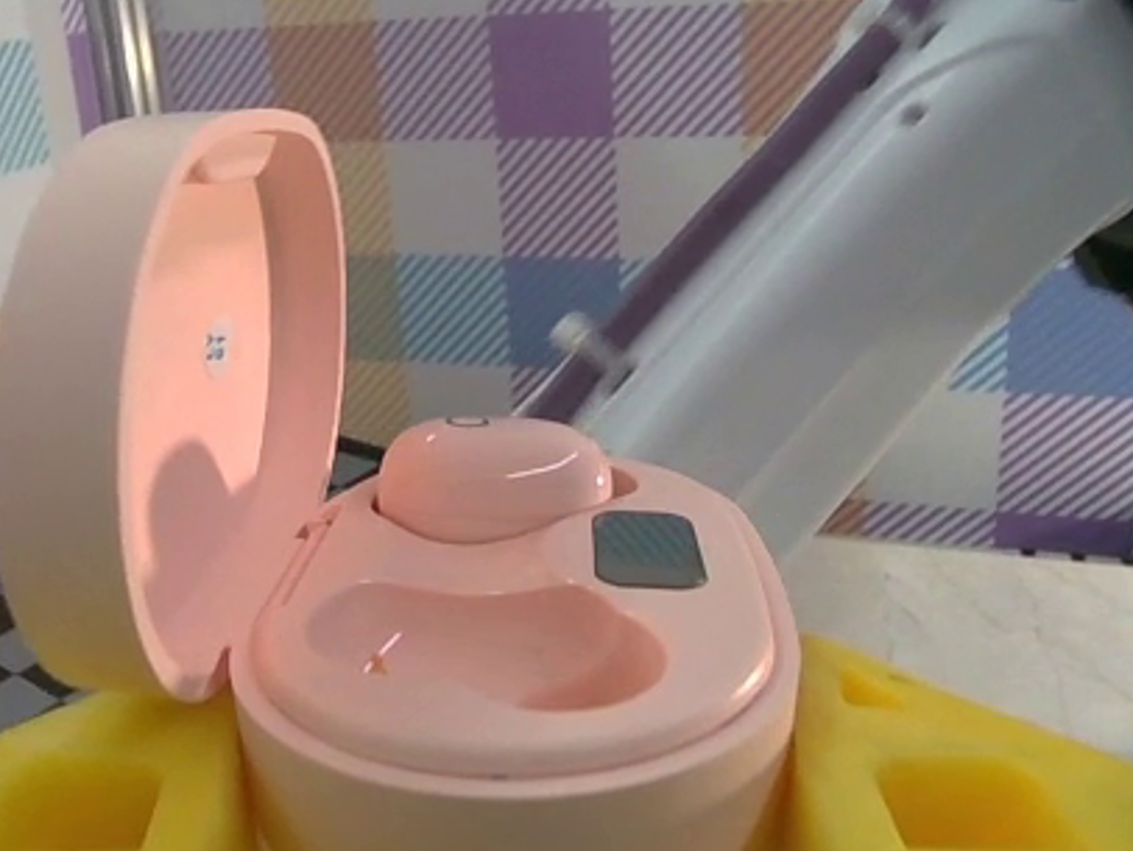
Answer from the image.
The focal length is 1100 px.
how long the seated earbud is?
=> 2.0 cm
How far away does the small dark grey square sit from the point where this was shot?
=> 8.4 cm
